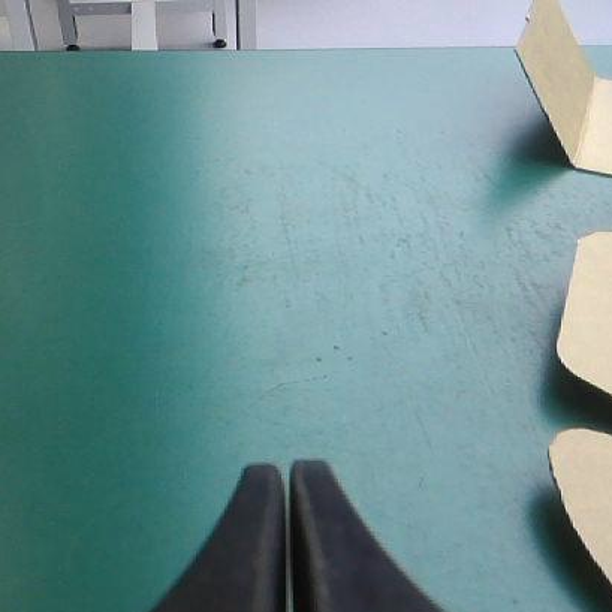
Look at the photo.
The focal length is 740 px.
[request] Give me the side offset to the smooth teal-green cover at x=106, y=301, measured from the fingertips. Report lengths in centimetres.
[reply] 9.9 cm to the left
[request] Along the tool's pointing axis, how far past the tip is the smooth teal-green cover at x=106, y=301? Report lengths in centimetres.
[reply] 30.7 cm
